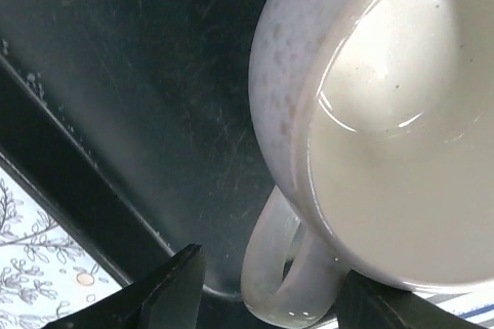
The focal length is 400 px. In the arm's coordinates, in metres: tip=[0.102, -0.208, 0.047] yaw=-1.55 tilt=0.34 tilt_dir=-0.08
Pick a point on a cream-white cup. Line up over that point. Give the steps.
Cream-white cup: pixel (424, 85)
Going straight down, the gripper lands at: (266, 254)
Error right in the picture ≈ 0.061 m
Error up in the picture ≈ 0.055 m
Picture right, in the arm's axes = (cos(yaw), sin(yaw)) = (cos(-1.55), sin(-1.55)) = (0.021, -1.000)
Picture up, in the arm's axes = (-sin(yaw), cos(yaw)) = (1.000, 0.021)
Move = error right × picture right + error up × picture up = 0.061 × (0.021, -1.000) + 0.055 × (1.000, 0.021) = (0.056, -0.060) m
New position = tip + move = (0.102, -0.208) + (0.056, -0.060) = (0.158, -0.268) m
Distance to move = √(0.056² + (-0.060)²) = 0.082 m
Lined up before the move (within 0.02 m)? 0.082 ≥ 0.02, so no
